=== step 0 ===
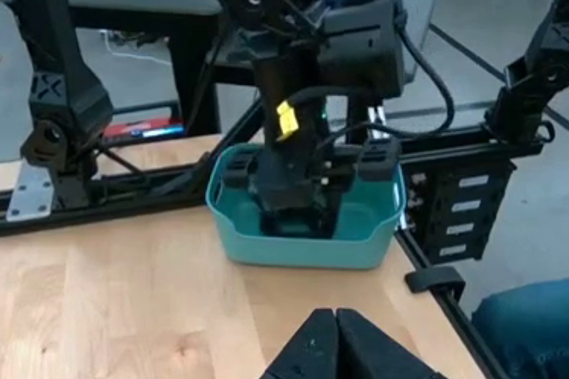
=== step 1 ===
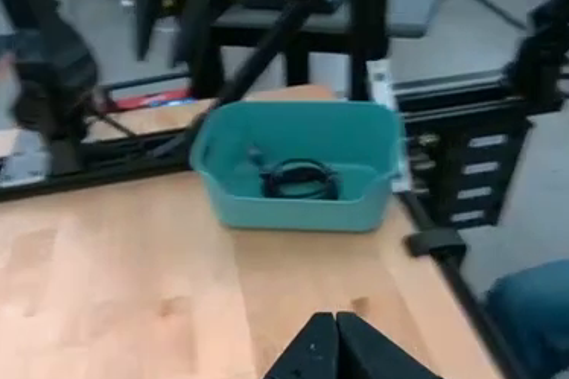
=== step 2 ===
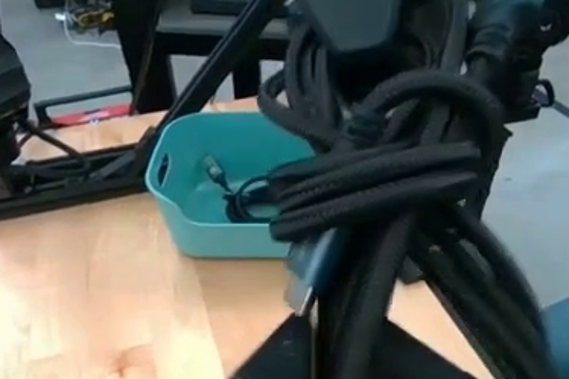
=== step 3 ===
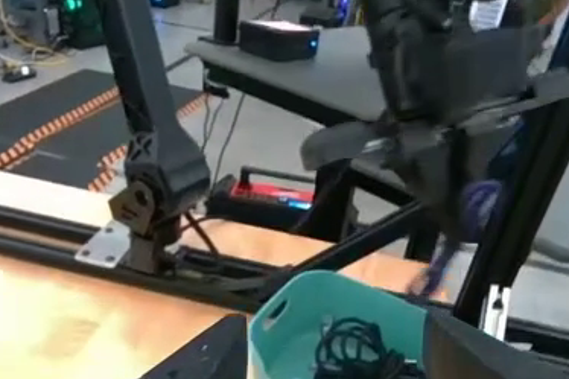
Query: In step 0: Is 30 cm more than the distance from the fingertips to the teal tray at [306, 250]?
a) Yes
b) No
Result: b
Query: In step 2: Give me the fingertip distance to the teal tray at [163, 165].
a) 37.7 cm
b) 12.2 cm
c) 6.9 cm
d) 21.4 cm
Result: a
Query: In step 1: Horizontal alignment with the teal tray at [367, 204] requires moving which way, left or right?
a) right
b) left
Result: a
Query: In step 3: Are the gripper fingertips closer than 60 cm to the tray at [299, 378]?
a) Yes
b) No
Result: a
